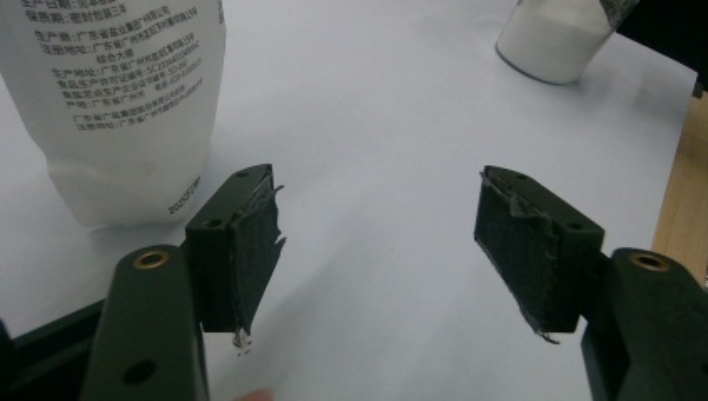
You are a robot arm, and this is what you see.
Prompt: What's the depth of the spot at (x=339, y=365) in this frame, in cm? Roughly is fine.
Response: Approx. 13cm

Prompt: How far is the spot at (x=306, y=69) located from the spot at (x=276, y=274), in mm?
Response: Approx. 153mm

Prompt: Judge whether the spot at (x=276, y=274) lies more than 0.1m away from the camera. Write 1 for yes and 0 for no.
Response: 1

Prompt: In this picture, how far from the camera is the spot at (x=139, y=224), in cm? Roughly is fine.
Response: Approx. 14cm

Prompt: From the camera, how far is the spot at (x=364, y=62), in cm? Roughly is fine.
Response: Approx. 26cm

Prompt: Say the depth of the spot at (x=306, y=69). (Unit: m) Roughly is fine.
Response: Approx. 0.24m

